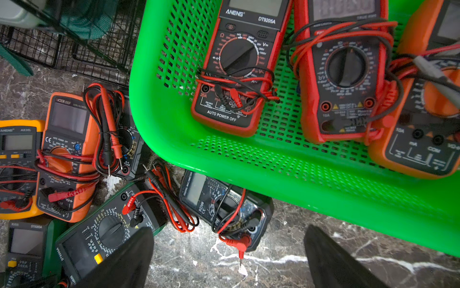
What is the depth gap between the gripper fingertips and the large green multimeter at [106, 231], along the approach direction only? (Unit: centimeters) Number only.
9.1
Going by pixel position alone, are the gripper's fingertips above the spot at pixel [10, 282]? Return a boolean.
true
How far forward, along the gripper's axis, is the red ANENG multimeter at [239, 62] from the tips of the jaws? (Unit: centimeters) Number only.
15.0
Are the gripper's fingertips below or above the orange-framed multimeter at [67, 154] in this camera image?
below
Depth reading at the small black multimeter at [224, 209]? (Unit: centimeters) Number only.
19.5
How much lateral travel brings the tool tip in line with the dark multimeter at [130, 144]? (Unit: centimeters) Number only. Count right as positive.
-13.8
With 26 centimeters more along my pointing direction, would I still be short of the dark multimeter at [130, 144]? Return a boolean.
false
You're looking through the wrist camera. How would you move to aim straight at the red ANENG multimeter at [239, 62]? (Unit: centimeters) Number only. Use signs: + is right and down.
[+1.2, -8.3]
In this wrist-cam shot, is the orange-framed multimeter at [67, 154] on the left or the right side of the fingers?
left
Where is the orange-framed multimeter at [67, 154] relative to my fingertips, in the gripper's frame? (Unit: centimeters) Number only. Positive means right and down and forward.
[-22.4, +2.3, +12.9]
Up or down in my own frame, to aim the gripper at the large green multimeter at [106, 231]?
down
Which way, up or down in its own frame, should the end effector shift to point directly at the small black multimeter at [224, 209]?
down
